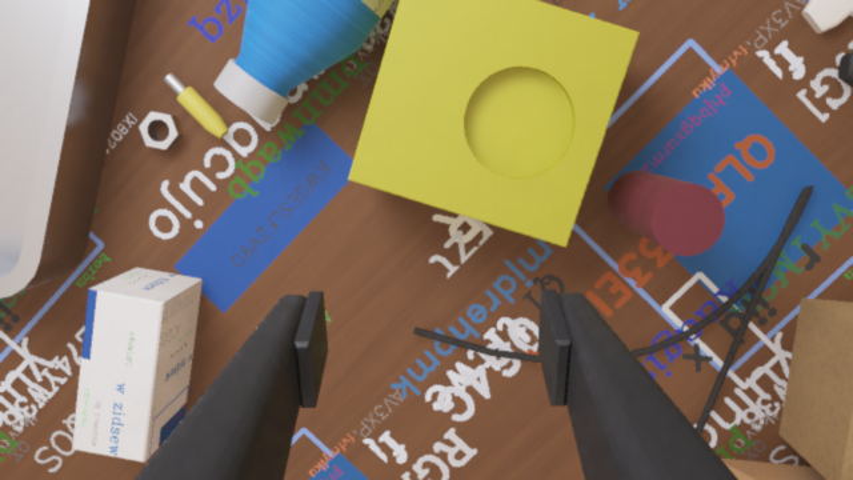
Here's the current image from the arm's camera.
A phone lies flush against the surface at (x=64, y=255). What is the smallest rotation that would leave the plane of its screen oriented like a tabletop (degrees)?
Roughly 90°.
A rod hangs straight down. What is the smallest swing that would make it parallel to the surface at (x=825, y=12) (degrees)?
Roughly 85°.
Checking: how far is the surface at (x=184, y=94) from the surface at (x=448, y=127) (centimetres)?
Roughly 13.2 cm.
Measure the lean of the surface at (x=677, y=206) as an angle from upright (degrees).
Roughly 90°.
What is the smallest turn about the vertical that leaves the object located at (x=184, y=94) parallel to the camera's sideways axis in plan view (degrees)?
Roughly 46°.
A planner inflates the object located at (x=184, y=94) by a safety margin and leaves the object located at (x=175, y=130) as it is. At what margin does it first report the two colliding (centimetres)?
Roughly 0.7 cm.
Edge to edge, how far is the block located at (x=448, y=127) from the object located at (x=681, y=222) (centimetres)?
Roughly 2.1 cm.
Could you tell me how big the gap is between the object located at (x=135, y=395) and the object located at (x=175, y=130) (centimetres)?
Roughly 6.0 cm.
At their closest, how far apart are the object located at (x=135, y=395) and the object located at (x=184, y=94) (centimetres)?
Roughly 7.0 cm.
